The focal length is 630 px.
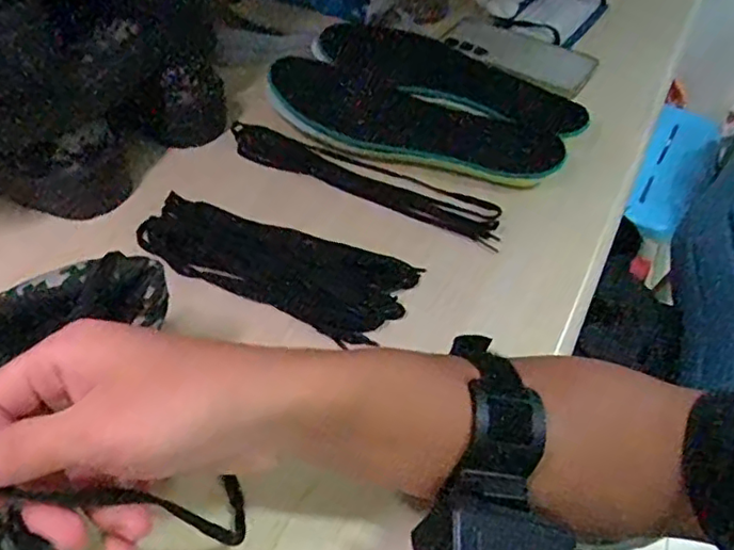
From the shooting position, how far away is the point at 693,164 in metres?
1.05

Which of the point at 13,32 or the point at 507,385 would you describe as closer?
the point at 507,385

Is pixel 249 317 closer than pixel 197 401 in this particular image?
No

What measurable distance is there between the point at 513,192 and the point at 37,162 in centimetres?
35.2

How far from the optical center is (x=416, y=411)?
0.28 metres

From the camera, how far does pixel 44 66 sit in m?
0.41

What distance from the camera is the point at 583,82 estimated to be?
2.213 ft

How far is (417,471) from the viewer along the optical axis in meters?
0.28

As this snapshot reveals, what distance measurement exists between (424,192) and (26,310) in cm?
30.9

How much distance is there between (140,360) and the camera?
0.24 meters

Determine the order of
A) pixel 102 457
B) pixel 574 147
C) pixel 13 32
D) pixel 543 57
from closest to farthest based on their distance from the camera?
1. pixel 102 457
2. pixel 13 32
3. pixel 574 147
4. pixel 543 57

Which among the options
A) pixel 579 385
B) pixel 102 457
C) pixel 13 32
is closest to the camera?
pixel 102 457

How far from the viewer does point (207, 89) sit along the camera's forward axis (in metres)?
0.53

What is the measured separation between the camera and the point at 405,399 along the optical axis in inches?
10.83

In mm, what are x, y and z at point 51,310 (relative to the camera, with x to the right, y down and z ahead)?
(-152, 17, 305)

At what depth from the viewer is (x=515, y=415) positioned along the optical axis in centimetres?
28.9

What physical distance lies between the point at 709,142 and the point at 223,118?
0.91 metres

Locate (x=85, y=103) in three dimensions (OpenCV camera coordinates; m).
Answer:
(-0.194, -0.118, 0.437)

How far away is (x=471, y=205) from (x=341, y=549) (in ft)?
0.93

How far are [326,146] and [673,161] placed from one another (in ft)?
2.54

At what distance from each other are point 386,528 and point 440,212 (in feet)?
0.83

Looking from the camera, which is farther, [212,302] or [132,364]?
[212,302]

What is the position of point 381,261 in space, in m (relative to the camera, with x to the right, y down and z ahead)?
(0.010, -0.009, 0.448)
